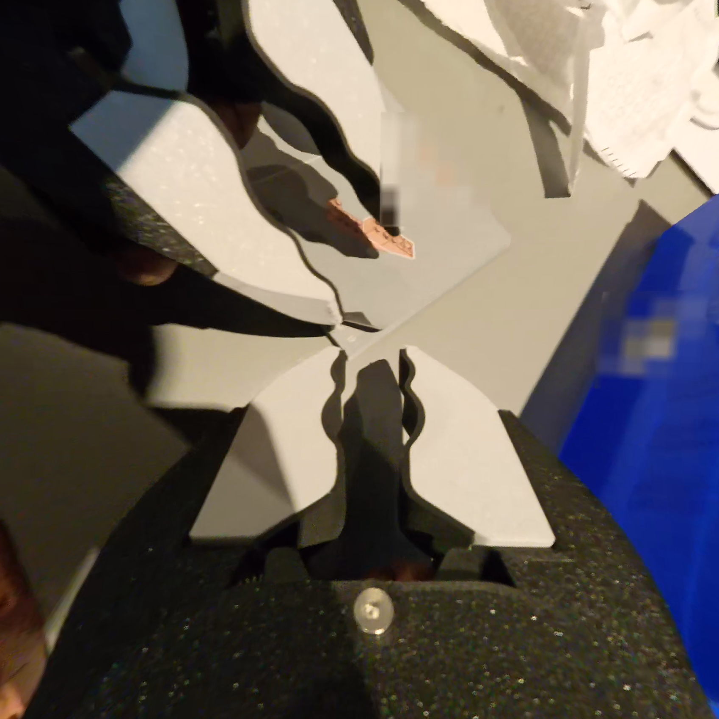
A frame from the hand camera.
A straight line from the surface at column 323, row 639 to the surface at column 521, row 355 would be 17.1 cm long.
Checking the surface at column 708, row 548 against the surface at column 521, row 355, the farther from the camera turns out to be the surface at column 521, row 355.
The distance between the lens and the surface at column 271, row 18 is 9.3 cm.
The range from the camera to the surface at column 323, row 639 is 4.5 cm.
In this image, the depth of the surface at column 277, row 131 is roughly 18.4 cm.
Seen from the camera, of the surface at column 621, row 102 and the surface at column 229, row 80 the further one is the surface at column 621, row 102.
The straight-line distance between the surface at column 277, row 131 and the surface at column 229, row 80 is 7.2 cm.
